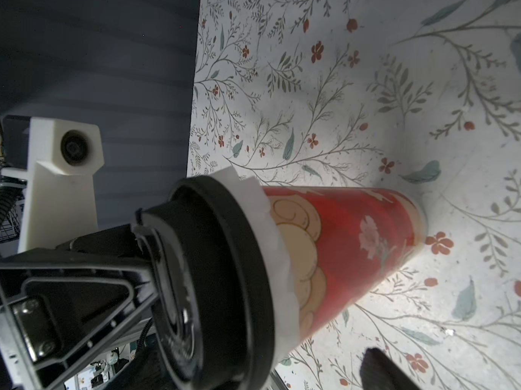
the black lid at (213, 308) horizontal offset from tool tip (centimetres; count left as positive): 1.6
